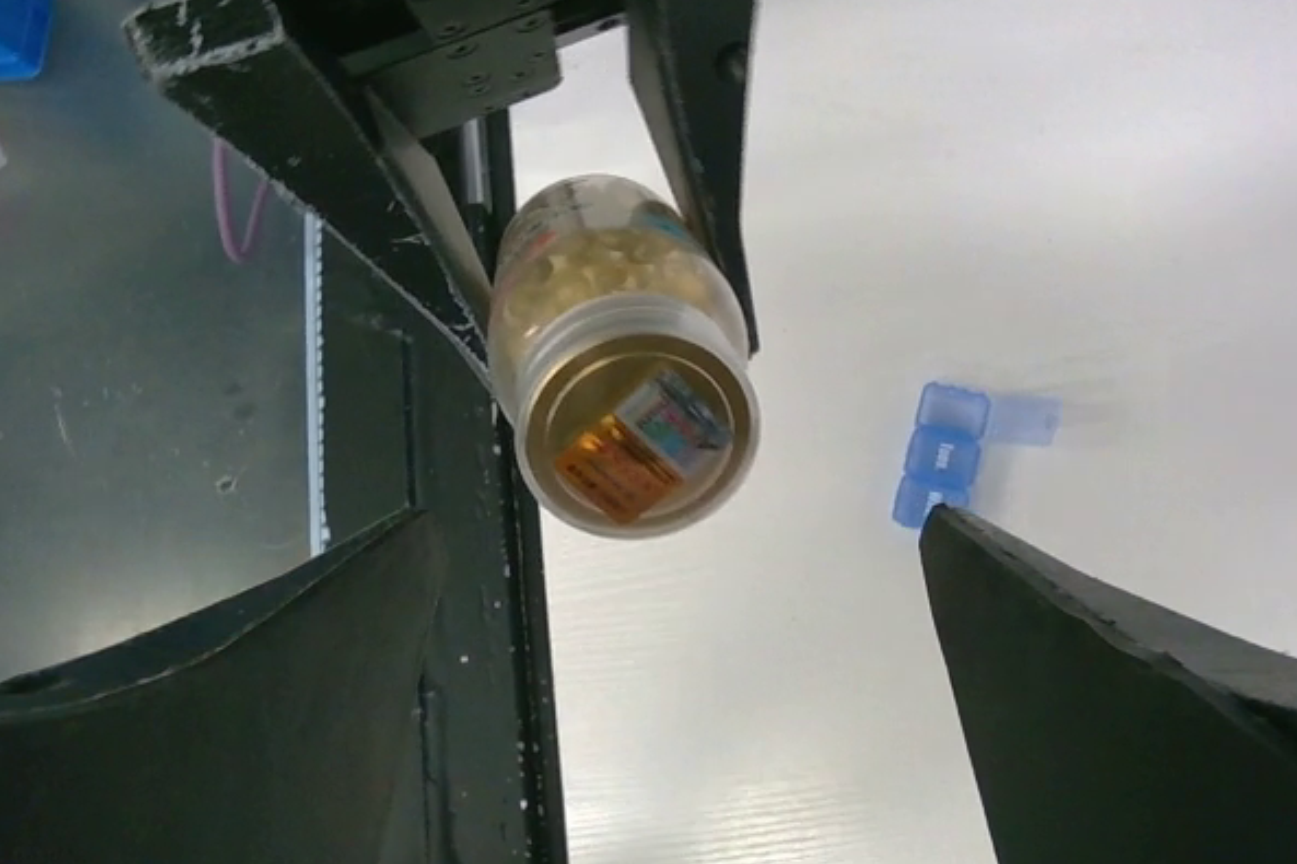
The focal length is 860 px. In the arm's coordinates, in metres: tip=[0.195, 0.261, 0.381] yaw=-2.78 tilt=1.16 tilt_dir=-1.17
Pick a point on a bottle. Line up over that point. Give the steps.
Bottle: pixel (617, 324)
Spot straight below the gripper: (681, 524)
Gap right in the image ≈ -0.007 m
Gap up in the image ≈ 0.029 m
Image right, in the arm's axes = (cos(yaw), sin(yaw)) = (cos(-2.78), sin(-2.78)) = (-0.935, -0.354)
Image up, in the arm's axes = (-sin(yaw), cos(yaw)) = (0.354, -0.935)
Move = gap right × image right + gap up × image up = -0.007 × (-0.935, -0.354) + 0.029 × (0.354, -0.935) = (0.017, -0.025) m
Goal = tip + move = (0.195, 0.261) + (0.017, -0.025) = (0.212, 0.236) m
Distance to move = √(0.017² + (-0.025)²) = 0.030 m
Lined up to begin with (within 0.02 m)? 0.030 ≥ 0.02, so no
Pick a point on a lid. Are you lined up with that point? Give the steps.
Lid: pixel (637, 416)
Spot straight below the gripper: (681, 524)
Gap right in the image ≈ -0.005 m
Gap up in the image ≈ 0.016 m
Image right, in the arm's axes = (cos(yaw), sin(yaw)) = (cos(-2.78), sin(-2.78)) = (-0.935, -0.354)
Image up, in the arm's axes = (-sin(yaw), cos(yaw)) = (0.354, -0.935)
Move = gap right × image right + gap up × image up = -0.005 × (-0.935, -0.354) + 0.016 × (0.354, -0.935) = (0.010, -0.013) m
Goal = tip + move = (0.195, 0.261) + (0.010, -0.013) = (0.205, 0.248) m
Distance to move = √(0.010² + (-0.013)²) = 0.016 m
Lined up (within 0.02 m)? 0.016 < 0.02, so yes
